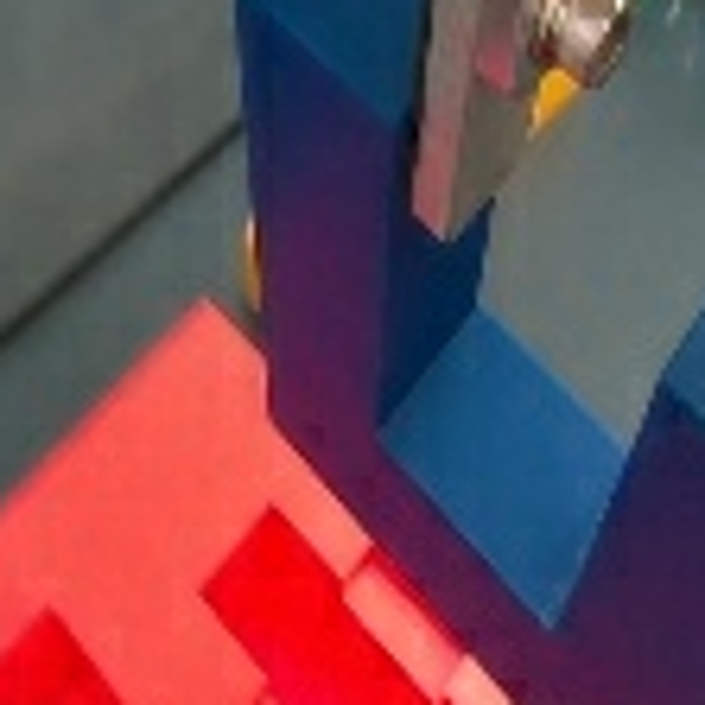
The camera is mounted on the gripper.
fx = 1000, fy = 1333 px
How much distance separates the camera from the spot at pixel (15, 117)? 16 in, roughly.
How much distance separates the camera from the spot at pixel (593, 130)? 20 in, roughly.
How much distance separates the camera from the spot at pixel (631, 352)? 17 in, roughly.
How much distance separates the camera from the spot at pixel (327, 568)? 13 in, roughly.
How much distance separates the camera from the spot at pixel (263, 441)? 13 in, roughly.
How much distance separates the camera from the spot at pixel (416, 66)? 5 in, roughly.
